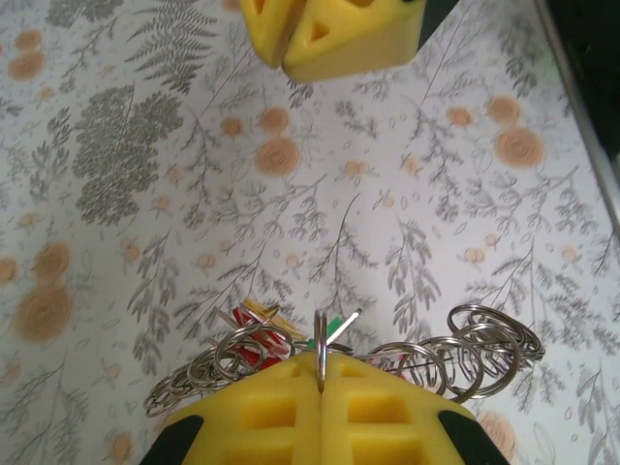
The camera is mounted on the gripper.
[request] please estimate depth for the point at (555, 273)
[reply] About 26.7 cm.
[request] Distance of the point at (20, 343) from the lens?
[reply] About 27.9 cm from the camera.
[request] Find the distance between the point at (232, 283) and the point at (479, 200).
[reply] Approximately 20.1 cm.
